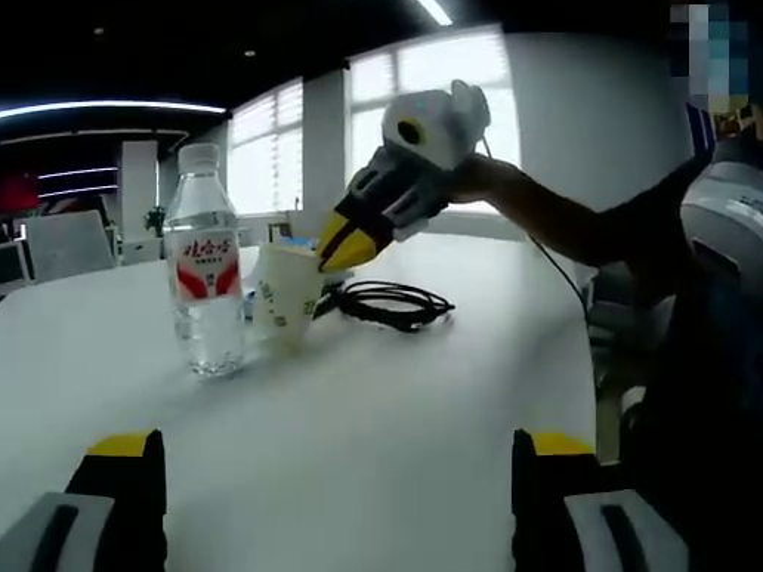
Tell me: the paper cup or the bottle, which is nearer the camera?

The bottle.

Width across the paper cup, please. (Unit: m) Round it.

0.05 m.

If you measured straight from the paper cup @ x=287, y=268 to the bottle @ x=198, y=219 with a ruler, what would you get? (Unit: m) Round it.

0.09 m.

